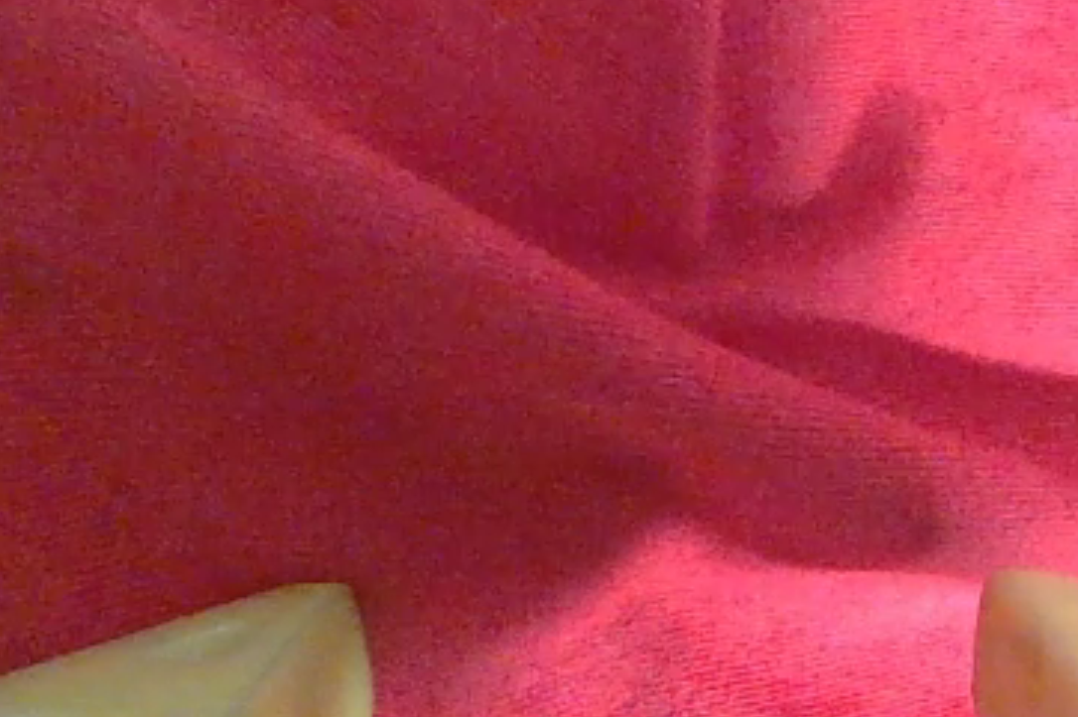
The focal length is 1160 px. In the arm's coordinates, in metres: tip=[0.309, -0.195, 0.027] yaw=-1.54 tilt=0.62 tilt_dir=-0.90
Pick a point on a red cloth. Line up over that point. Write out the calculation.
Red cloth: pixel (638, 81)
Spot straight below the gripper: (639, 606)
Offset right in the image ~ 0.003 m
Offset up in the image ~ 0.044 m
Image right, in the arm's axes = (cos(yaw), sin(yaw)) = (cos(-1.54), sin(-1.54)) = (0.031, -1.000)
Image up, in the arm's axes = (-sin(yaw), cos(yaw)) = (1.000, 0.031)
Move = offset right * image right + offset up * image up = 0.003 * (0.031, -1.000) + 0.044 * (1.000, 0.031) = (0.044, -0.002) m
Goal = tip + move = (0.309, -0.195) + (0.044, -0.002) = (0.353, -0.197) m
Distance to move = sqrt(0.044**2 + (-0.002)**2) = 0.044 m
Lined up to begin with (within 0.02 m)? 0.044 >= 0.02, so no
